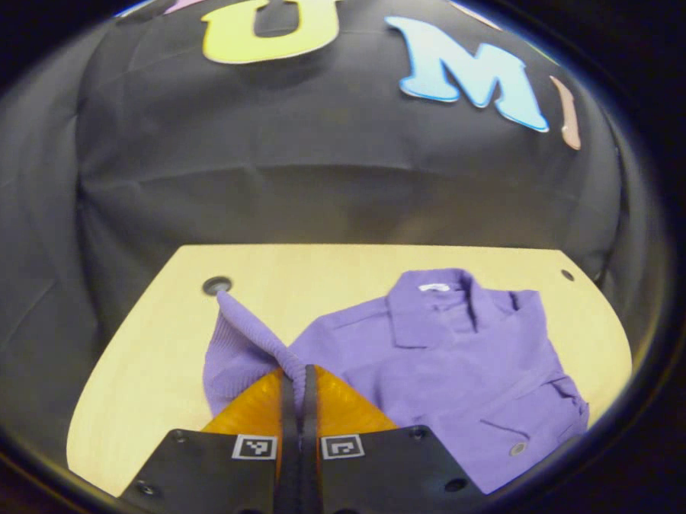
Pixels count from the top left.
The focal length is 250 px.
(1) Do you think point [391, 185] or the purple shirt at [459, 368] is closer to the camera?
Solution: The purple shirt at [459, 368], by the look of it.
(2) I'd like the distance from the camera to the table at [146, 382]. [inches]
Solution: It's roughly 7.4 in from the lens.
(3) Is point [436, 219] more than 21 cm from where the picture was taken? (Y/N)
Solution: Y.
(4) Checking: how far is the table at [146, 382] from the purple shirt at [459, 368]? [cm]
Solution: About 38.7 cm, straight-line.
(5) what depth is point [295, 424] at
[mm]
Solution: I'd estimate 70 mm.
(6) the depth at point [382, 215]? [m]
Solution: 0.510 m or so.
